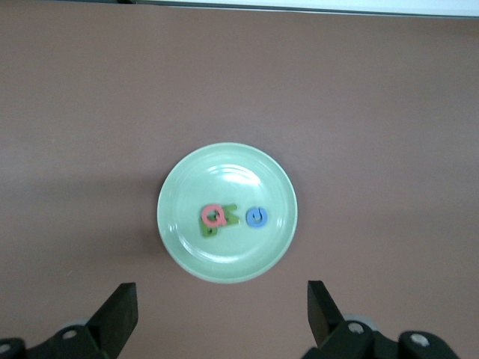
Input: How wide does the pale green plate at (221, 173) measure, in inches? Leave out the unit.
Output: 7.7
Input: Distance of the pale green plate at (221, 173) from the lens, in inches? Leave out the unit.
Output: 16.6
